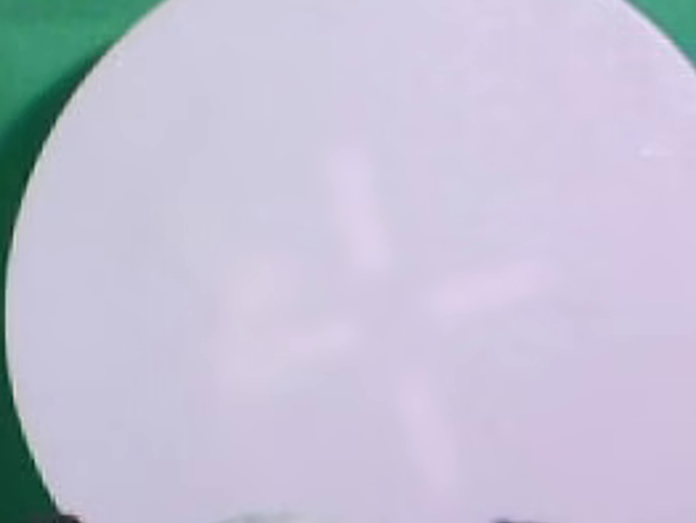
Going straight from the spot at 131,476 to the plate at 394,226 covers 59 millimeters.
distance from the spot at 405,357 to the spot at 370,412 is roughly 11 millimeters
The spot at 474,118 lies at a distance from the spot at 296,9 of about 33 millimeters.
From where the picture was taken, the plate at 394,226 is about 208 millimeters away.
In this image, the depth of the spot at 296,9 is roughly 203 millimeters.
From where the picture was taken, the spot at 11,107 is about 217 millimeters away.
